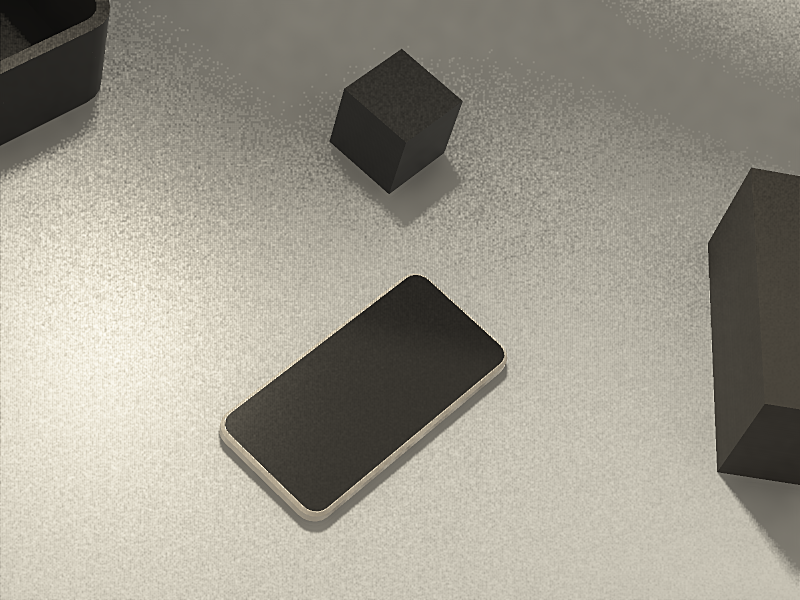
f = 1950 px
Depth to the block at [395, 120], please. Roughly 1021 millimetres.
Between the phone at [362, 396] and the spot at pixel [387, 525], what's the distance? About 68 millimetres, straight-line.
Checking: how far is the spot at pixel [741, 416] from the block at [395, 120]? It's about 235 millimetres.
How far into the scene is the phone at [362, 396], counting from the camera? 967 millimetres or so.
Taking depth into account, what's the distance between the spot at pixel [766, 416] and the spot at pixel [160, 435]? My estimate is 293 millimetres.
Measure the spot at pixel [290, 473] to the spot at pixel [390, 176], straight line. My estimate is 189 millimetres.
